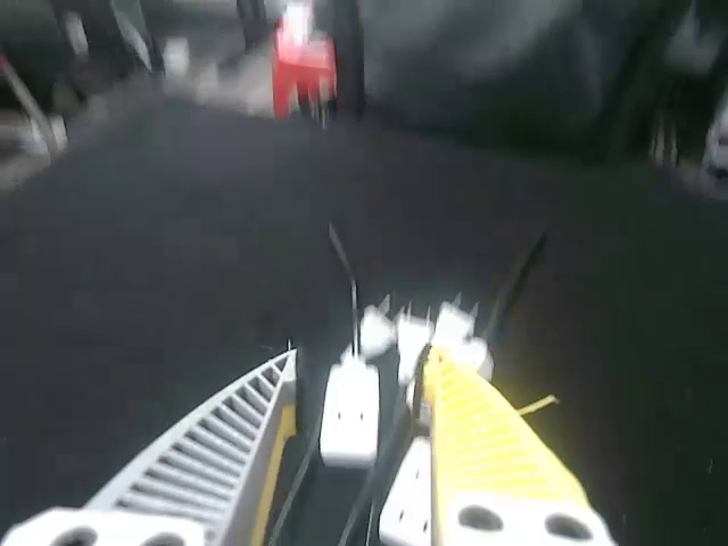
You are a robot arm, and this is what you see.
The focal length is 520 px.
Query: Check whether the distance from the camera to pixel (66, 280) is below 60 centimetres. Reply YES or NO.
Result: YES
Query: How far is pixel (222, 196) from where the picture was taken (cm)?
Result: ~41.6 centimetres
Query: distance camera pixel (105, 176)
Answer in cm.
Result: ~43.9 centimetres
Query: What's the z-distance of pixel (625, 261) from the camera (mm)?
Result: ~356 millimetres
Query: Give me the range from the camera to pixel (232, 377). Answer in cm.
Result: ~31.3 centimetres
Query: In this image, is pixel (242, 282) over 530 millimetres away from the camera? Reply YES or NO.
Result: NO
